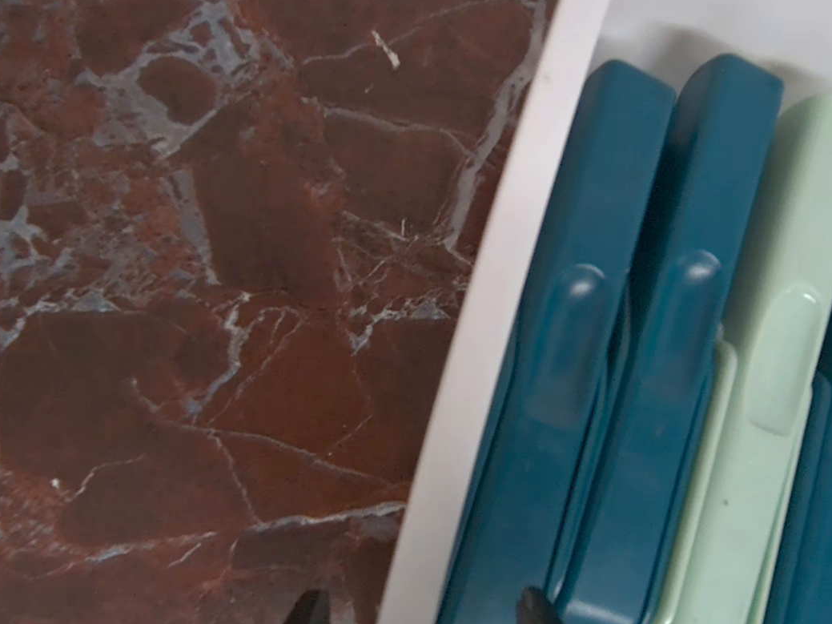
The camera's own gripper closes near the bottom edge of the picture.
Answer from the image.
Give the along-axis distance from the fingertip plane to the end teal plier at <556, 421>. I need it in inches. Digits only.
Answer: 1.3
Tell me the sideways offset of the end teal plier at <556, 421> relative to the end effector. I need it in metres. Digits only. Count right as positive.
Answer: 0.029
